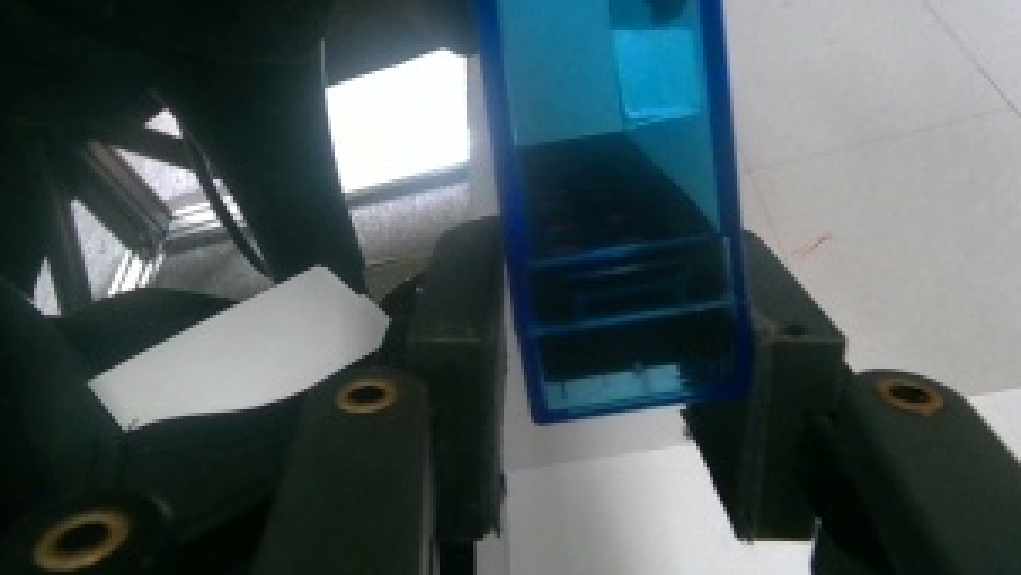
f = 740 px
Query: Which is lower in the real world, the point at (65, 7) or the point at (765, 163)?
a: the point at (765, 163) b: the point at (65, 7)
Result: a
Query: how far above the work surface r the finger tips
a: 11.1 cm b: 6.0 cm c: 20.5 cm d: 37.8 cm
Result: a
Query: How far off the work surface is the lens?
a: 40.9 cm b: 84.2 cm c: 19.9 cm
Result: c
